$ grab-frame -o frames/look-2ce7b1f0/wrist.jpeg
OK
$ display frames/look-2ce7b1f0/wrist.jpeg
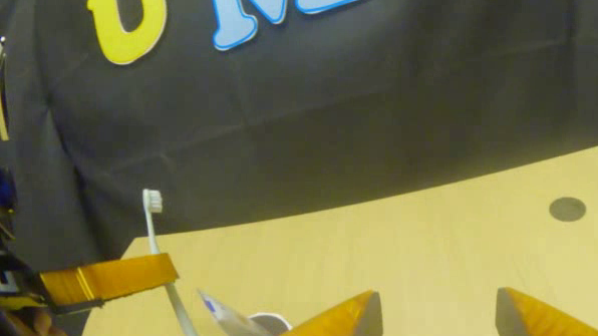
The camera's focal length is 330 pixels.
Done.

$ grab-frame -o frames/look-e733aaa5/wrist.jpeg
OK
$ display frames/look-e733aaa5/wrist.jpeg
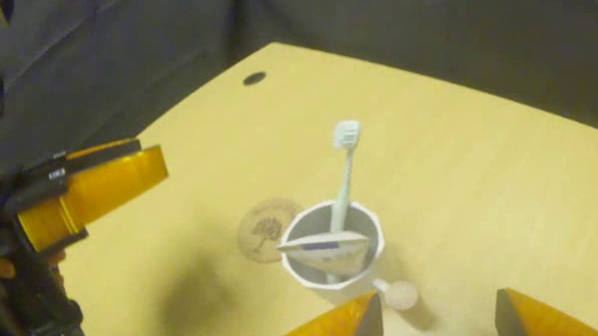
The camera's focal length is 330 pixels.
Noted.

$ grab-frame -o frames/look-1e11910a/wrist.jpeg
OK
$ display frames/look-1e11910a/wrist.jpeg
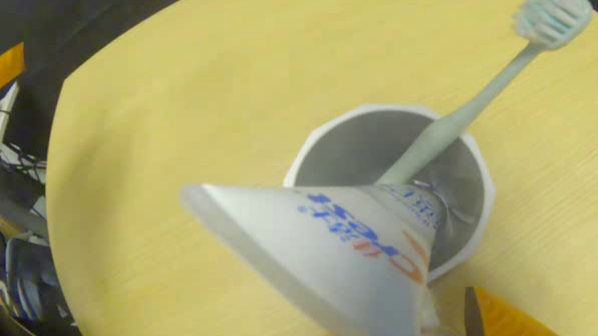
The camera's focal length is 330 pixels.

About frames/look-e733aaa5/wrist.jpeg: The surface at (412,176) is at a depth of 37.2 cm.
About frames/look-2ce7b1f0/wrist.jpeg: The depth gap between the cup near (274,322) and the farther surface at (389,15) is 14.6 cm.
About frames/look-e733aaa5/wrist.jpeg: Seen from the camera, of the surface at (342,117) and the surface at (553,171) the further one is the surface at (342,117).
